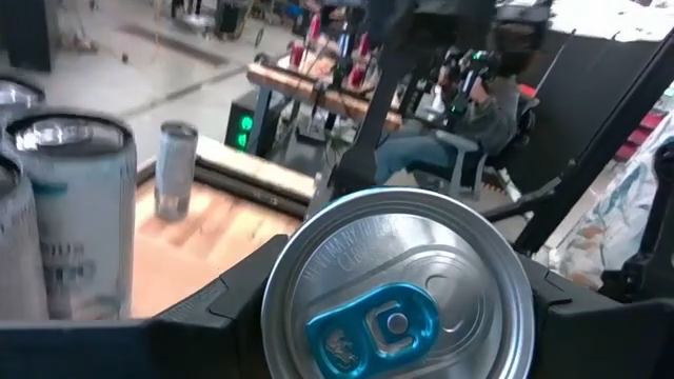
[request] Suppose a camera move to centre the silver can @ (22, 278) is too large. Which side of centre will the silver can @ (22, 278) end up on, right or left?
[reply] right
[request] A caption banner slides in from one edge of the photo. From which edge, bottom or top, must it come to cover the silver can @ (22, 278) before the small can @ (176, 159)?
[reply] bottom
